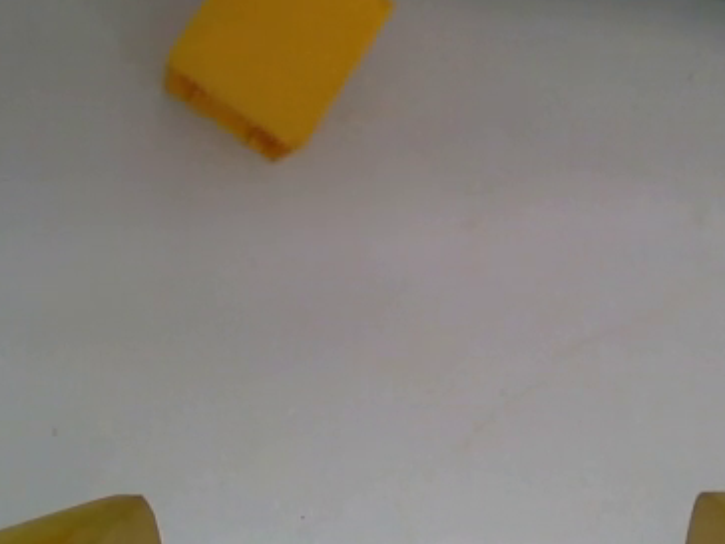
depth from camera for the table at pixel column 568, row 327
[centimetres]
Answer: About 21.1 cm
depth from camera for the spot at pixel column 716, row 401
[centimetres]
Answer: About 22.5 cm
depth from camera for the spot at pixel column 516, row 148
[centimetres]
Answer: About 20.5 cm
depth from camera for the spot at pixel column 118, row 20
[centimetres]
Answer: About 17.8 cm
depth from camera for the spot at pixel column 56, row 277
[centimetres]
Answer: About 17.8 cm
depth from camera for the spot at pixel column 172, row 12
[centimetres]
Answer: About 18.1 cm
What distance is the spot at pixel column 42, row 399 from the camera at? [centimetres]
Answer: About 17.8 cm
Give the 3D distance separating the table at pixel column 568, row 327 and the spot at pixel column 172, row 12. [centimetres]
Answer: About 12.8 cm
